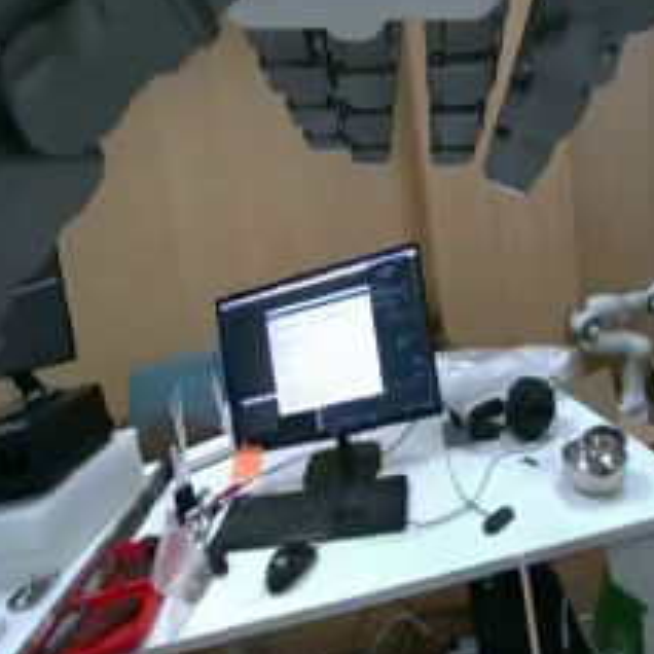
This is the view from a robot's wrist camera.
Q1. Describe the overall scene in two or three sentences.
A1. A white desk holds computer equipment, headphones, a shiny metallic container and a clear cup of tools, with a red tool case at the lower left. Wood-coloured panels stand behind the desk, and a white robot arm is visible on the right. Grey mechanical parts, including finger-like segments, hang into the top of the view.

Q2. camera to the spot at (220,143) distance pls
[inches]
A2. 106.2

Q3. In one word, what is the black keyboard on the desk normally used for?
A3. Typing

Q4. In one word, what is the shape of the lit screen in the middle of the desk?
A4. Rectangular

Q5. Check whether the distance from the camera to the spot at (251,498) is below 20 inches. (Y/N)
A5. N

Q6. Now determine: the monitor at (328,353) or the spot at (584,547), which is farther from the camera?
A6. monitor at (328,353)

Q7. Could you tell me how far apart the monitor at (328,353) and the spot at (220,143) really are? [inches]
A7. 78.2

